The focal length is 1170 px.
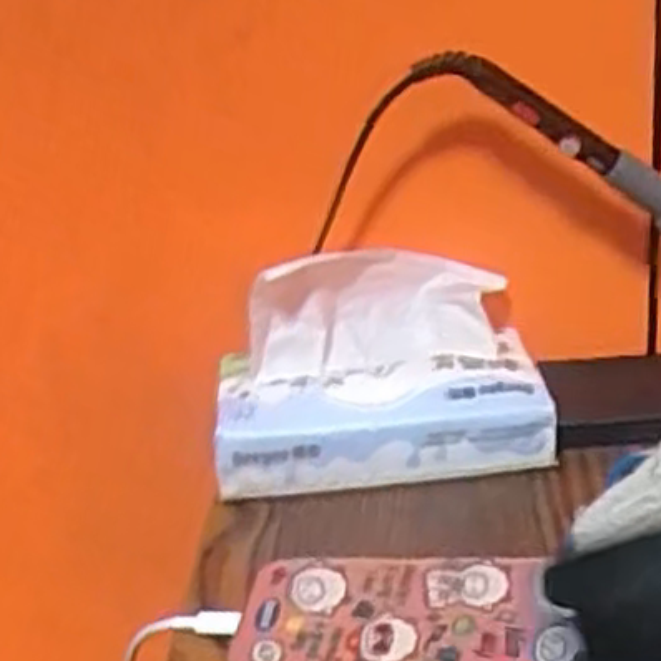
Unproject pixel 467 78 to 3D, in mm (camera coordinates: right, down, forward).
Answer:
(60, -110, 519)

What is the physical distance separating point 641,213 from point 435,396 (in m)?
0.134

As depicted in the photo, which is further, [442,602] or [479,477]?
[479,477]

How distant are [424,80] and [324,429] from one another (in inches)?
6.17

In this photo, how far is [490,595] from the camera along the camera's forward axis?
0.431 meters

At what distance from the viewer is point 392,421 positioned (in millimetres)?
505

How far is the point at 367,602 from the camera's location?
0.440m

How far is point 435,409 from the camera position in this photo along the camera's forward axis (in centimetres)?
50.3

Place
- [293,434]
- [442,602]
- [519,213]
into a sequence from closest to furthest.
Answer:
[442,602], [293,434], [519,213]

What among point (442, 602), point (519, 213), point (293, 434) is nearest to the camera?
point (442, 602)

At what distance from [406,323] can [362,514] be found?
0.095m

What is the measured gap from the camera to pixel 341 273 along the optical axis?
1.842ft

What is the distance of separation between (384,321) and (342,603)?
16.4 cm

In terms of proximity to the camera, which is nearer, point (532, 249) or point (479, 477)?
point (479, 477)

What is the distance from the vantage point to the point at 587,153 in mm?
509

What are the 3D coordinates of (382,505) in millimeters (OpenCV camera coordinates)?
(24, 79, 525)

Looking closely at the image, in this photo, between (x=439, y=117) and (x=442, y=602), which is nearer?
(x=442, y=602)

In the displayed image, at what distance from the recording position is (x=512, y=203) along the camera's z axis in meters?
0.593

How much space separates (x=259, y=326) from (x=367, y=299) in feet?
0.179

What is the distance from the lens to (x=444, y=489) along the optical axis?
0.521 m

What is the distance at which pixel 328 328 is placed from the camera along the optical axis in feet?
1.847

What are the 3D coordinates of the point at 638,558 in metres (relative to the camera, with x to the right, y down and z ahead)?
(0.032, 0.024, 0.119)

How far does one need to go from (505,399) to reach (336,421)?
7.5 cm
